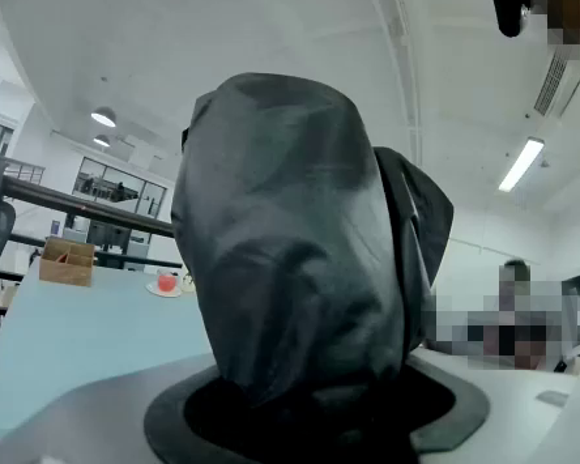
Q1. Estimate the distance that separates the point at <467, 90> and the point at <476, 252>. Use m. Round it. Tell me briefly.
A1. About 2.8 m apart.

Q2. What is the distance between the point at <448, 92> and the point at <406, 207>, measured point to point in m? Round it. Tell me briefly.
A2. Straight line: 3.0 m.

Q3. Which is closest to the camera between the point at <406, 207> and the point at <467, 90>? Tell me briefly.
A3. The closer one is the point at <406, 207>.

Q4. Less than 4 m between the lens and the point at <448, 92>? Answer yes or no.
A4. Yes

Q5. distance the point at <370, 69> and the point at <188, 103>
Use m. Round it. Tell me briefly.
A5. ~3.8 m

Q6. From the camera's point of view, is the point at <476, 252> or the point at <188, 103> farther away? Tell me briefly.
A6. The point at <188, 103> is further.

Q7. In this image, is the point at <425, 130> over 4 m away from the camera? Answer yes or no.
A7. No

